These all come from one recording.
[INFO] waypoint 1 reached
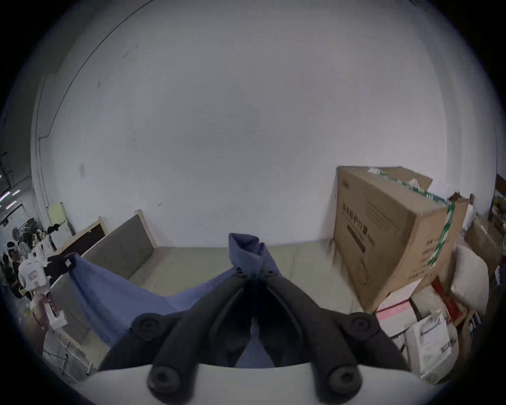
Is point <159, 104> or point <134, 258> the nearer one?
point <159, 104>
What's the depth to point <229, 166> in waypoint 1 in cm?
86.2 cm
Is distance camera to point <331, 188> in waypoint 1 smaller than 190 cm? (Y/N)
Y
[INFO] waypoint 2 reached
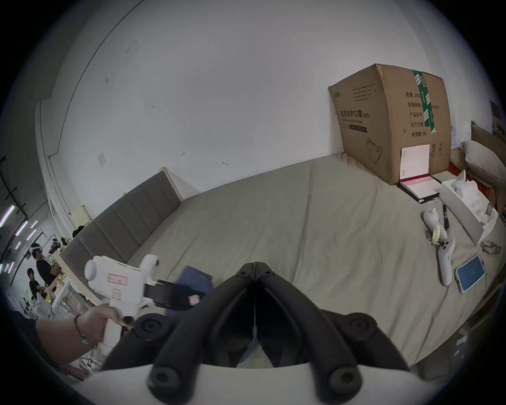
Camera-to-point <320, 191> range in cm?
62.3 cm
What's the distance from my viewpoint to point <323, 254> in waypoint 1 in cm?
83.2 cm
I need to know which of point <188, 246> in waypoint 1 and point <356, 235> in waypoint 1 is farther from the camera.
point <188, 246> in waypoint 1
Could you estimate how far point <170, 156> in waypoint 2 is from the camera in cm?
120.3 cm
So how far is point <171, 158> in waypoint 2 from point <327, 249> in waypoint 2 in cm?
137.4 cm
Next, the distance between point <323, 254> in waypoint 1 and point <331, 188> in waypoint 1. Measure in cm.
41.4 cm
